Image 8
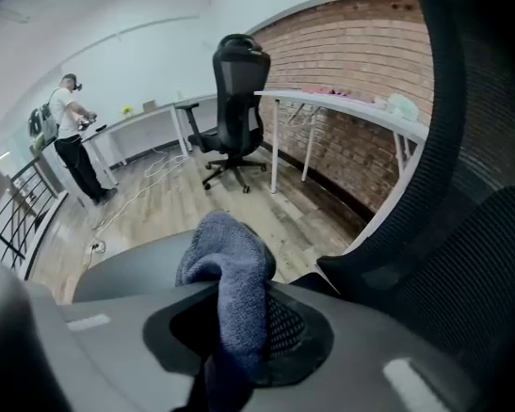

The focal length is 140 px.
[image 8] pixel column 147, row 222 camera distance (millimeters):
967
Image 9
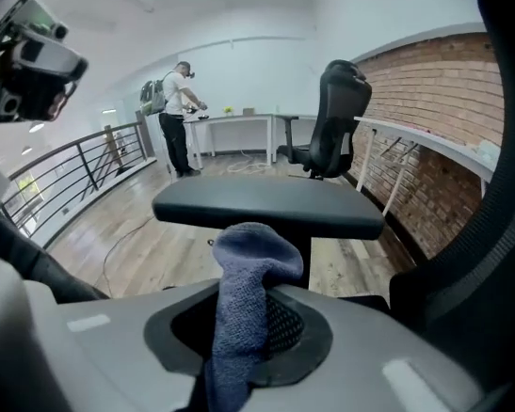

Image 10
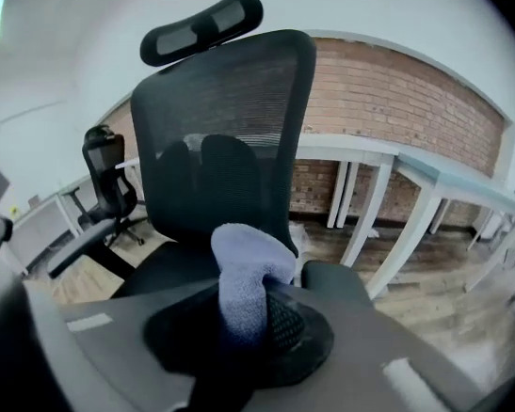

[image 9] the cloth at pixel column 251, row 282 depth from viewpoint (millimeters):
81
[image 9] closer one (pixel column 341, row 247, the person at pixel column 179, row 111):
pixel column 341, row 247
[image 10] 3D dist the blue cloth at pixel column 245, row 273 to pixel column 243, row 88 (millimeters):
316
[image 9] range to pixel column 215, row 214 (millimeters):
118
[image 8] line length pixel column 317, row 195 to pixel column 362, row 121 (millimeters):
636
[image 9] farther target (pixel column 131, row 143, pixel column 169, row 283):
pixel column 131, row 143
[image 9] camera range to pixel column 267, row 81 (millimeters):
1933
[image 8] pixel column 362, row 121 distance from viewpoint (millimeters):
719
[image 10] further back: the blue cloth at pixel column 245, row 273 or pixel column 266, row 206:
pixel column 266, row 206
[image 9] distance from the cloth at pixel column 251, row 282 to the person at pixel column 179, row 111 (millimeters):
2017
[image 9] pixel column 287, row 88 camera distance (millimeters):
1978
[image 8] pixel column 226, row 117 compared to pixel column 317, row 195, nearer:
pixel column 226, row 117
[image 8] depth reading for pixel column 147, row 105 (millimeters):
1502
